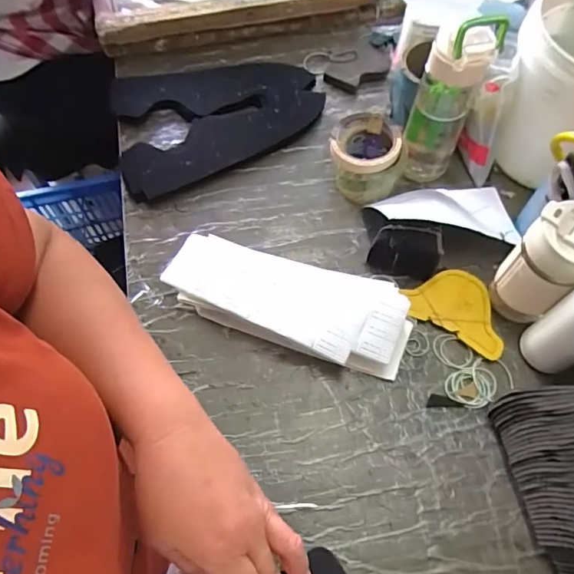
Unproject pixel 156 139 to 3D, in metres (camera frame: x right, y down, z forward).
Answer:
(-0.205, -0.229, 0.751)

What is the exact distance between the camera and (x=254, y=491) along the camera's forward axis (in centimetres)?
32.8

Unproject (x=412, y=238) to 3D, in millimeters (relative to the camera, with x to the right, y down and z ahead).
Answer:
(159, -61, 616)

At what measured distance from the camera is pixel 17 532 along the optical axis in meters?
0.213

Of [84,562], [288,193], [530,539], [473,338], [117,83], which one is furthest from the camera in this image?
[117,83]

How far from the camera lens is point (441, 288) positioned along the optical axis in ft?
2.044

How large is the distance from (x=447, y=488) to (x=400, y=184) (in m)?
0.422

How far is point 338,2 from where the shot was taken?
0.847 m

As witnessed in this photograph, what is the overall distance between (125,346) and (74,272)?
0.247 feet

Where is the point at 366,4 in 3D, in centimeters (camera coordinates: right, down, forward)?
(13.6, -48.6, 85.8)

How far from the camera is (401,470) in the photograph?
1.747 ft

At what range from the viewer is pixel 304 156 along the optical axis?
746 mm

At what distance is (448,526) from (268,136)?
22.61 inches

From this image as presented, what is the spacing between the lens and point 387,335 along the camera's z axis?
1.853ft

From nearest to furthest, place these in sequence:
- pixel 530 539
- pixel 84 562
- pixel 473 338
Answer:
pixel 84 562 → pixel 530 539 → pixel 473 338

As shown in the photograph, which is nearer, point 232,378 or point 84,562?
point 84,562

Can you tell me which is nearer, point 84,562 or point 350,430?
point 84,562

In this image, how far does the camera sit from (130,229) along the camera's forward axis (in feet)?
2.204

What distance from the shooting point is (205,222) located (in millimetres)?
684

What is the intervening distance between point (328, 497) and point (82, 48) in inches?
35.15

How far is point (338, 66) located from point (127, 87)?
34.7 centimetres

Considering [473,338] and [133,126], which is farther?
[133,126]

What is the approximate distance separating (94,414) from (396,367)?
0.384 m
